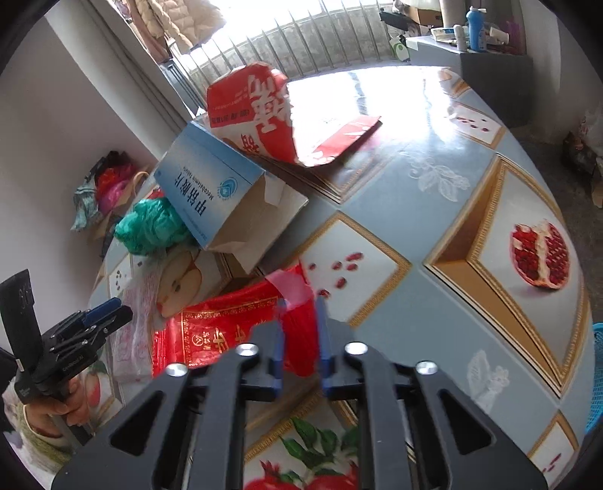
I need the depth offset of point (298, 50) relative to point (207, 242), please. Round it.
56 in
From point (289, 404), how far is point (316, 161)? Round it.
7 in
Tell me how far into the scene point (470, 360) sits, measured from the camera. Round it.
3 in
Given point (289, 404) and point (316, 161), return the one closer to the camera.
Point (289, 404)
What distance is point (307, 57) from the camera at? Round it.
64 in
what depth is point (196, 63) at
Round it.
65 in
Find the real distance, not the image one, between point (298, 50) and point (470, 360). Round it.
94 in
